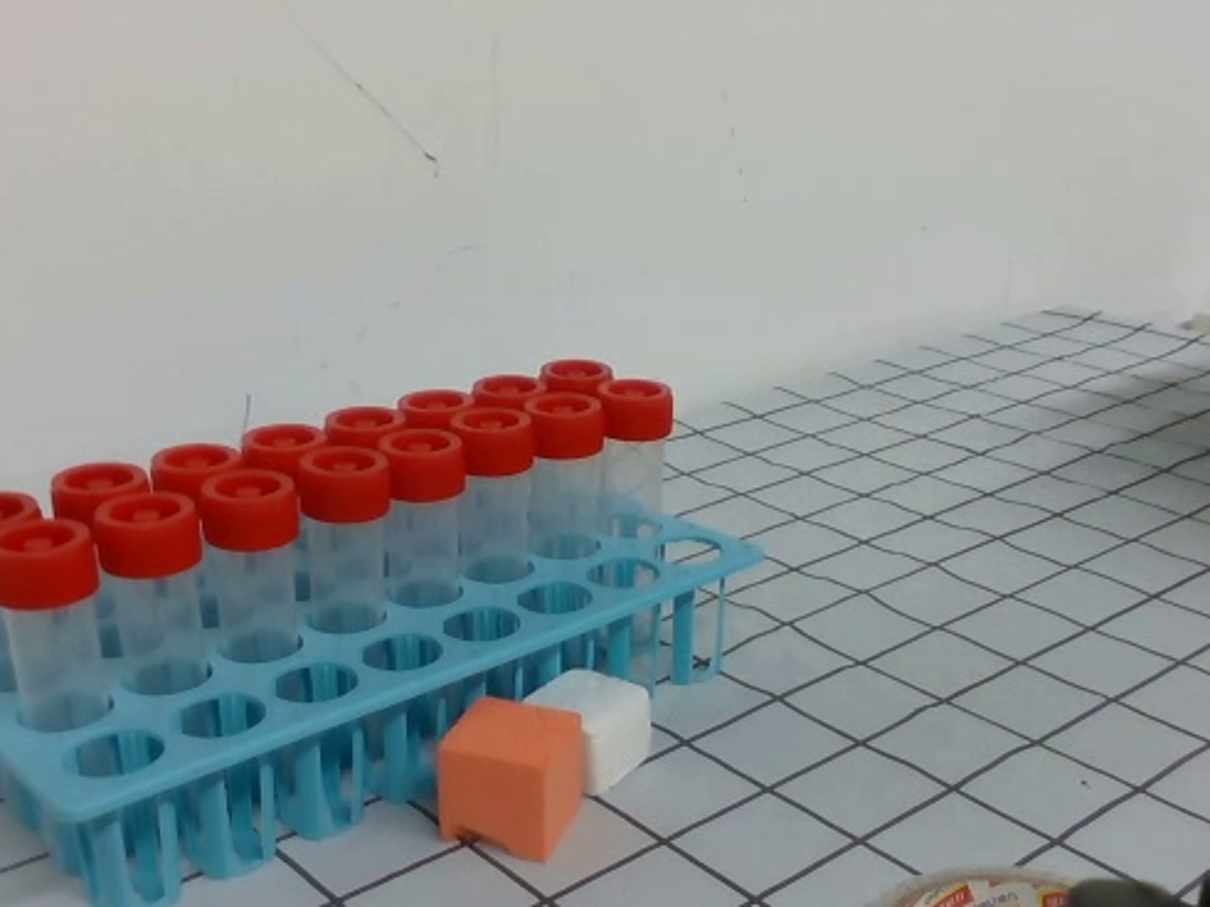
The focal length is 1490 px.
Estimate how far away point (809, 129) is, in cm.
90.1
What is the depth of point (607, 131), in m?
0.793
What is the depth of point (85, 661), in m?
0.447
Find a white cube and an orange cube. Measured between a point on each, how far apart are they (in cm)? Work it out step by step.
White cube: pixel (609, 703), depth ≈ 51.2 cm
Orange cube: pixel (511, 762), depth ≈ 46.8 cm
Offset in the image plane ≈ 3.5 cm
Depth offset = 51.2 - 46.8 = 4.4 cm
Total distance = √(offset in the image plane² + depth offset²) = √(3.5² + 4.4²) = 5.6 cm
